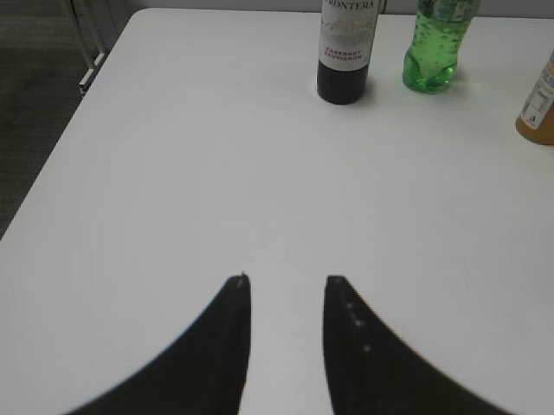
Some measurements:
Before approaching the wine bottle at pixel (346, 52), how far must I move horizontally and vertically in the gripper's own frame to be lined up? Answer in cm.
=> Shift 7.4 centimetres to the right and 5.5 centimetres up.
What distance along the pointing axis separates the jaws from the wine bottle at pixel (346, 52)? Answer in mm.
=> About 423 millimetres along the axis.
